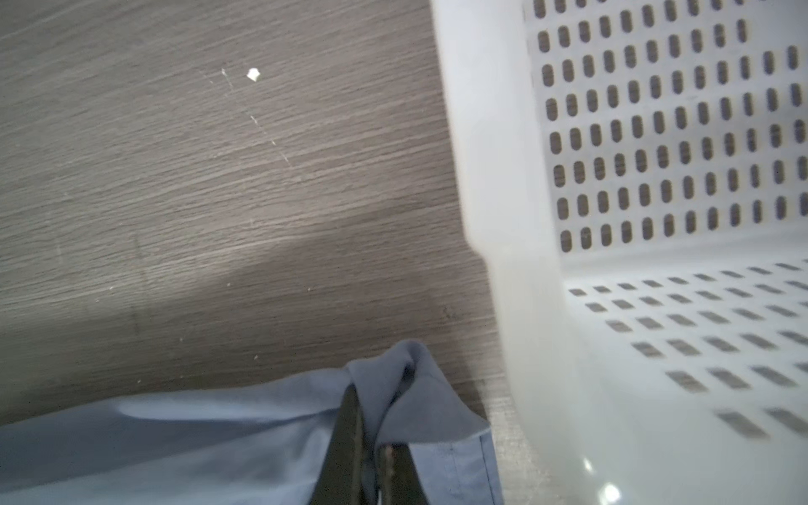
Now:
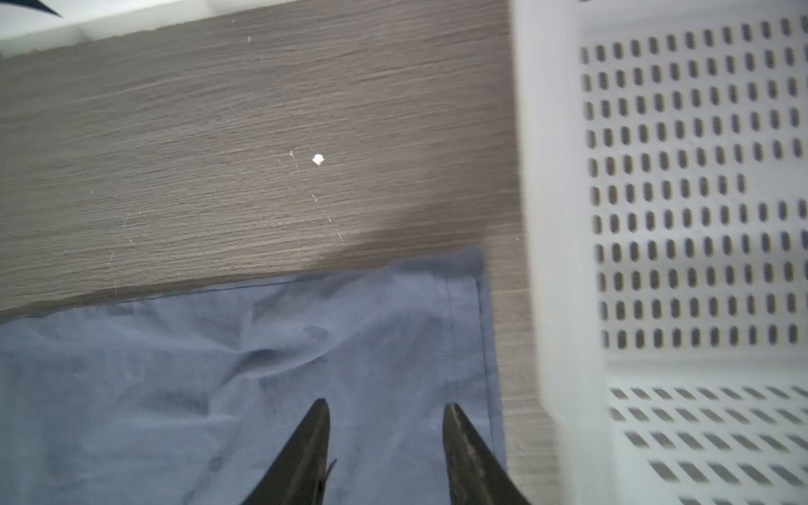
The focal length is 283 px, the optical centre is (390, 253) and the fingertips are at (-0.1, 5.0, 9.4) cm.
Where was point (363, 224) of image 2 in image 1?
[310, 142]
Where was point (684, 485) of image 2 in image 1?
[672, 360]
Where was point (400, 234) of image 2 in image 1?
[351, 149]
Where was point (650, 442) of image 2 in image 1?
[634, 326]
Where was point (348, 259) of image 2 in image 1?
[297, 184]
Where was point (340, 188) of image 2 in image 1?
[280, 104]
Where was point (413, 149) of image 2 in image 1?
[358, 47]
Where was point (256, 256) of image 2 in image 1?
[199, 194]
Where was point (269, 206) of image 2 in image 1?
[206, 136]
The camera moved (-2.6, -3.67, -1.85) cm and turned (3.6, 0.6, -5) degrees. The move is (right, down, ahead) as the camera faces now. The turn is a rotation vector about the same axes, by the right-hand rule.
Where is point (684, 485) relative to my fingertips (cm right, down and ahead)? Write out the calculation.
In image 1: (672, 360)
Lens distortion: small, but non-square pixels can throw off triangulation
Depth by eye ≈ 10.4 cm
Right of the camera ≈ 10.9 cm
Down from the camera ≈ 8.0 cm
From the fingertips = (right, down, depth) − fingertips = (10.9, 8.0, 10.4) − (-0.1, 5.0, 9.4) = (11.0, 3.0, 1.0) cm
Is that point where the fingertips would close? no
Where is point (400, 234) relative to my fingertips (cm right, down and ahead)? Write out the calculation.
In image 1: (351, 149)
Lens distortion: small
With the camera's turn undone = (351, 149) rotated by (-3.6, -0.6, 5) degrees = (357, 166)
Disparity in y = 166 − 234 = -68 px
Pixels from centre = 166 − 253 = -87 px
Depth = (focal length × move down − pixels from centre × move ahead) / disparity = (283 × (-3.67) − (-87) × (-1.85)) / (-68) = (-1038.61 − 160.95) / (-68) = -1199.56 / (-68) = 17.6 cm
Right of the camera = (x − centre x) × depth / focal length = (400 − 390) × 17.6 / 283 = 0.6 cm
Down from the camera = (y − centre y) × depth / focal length = (234 − 253) × 17.6 / 283 = -1.2 cm
From the fingertips = (right, down, depth) − fingertips = (0.6, -1.2, 17.6) − (-0.1, 5.0, 9.4) = (0.7, -6.2, 8.2) cm
Is that point where the fingertips would close? no
